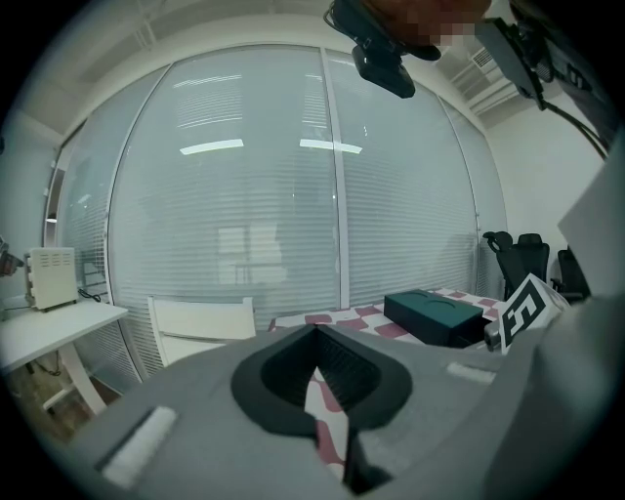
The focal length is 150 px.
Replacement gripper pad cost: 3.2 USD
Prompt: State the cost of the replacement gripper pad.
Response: 3.2 USD

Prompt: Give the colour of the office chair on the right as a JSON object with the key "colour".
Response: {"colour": "black"}

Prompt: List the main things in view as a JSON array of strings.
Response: ["glass partition", "dark green box", "checkered tablecloth", "white chair", "white table", "white boxy appliance", "black office chair", "gripper"]

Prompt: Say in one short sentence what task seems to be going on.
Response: A gripper is being held over a table with a box on it, perhaps about to handle the box.

Prompt: How long would a straight line from pixel <428, 234> to pixel <243, 200> be in millimeters? Just the number.
Response: 793

